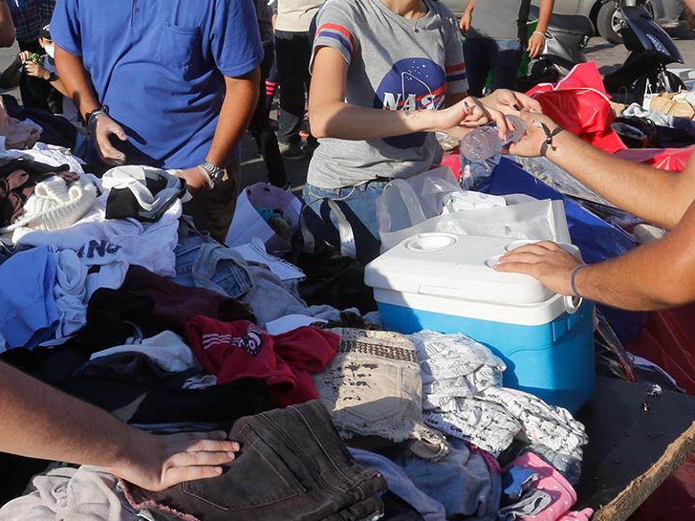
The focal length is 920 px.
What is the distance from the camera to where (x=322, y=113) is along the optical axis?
3113 mm

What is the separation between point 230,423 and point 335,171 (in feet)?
5.24

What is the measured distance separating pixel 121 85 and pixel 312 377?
205 cm

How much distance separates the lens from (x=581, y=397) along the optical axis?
246cm

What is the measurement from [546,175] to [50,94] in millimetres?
3777

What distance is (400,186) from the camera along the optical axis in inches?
124

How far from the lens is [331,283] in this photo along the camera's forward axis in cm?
278

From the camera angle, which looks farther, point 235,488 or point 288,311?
point 288,311

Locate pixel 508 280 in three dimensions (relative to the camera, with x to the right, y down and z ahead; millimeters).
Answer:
(360, 41, 2300)

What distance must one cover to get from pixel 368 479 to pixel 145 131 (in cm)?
241

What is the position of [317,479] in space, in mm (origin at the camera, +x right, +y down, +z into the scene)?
(-61, 377, 1660)

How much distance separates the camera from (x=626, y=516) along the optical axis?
213cm

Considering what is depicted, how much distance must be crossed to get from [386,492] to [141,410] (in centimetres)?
49

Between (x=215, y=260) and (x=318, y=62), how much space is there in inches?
36.8

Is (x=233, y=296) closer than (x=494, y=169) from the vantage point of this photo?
Yes

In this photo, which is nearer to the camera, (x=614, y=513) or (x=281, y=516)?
(x=281, y=516)

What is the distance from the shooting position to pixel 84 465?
1523 millimetres

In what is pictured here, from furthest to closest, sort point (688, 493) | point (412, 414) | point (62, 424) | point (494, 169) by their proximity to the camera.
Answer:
1. point (494, 169)
2. point (688, 493)
3. point (412, 414)
4. point (62, 424)

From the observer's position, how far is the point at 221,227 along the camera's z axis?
3845mm

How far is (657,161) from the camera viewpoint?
4.59 metres

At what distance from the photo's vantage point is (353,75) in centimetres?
325

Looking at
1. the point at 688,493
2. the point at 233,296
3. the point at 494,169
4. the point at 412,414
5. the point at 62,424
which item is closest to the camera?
the point at 62,424

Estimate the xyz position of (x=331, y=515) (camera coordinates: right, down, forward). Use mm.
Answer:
(-38, 423, 1608)
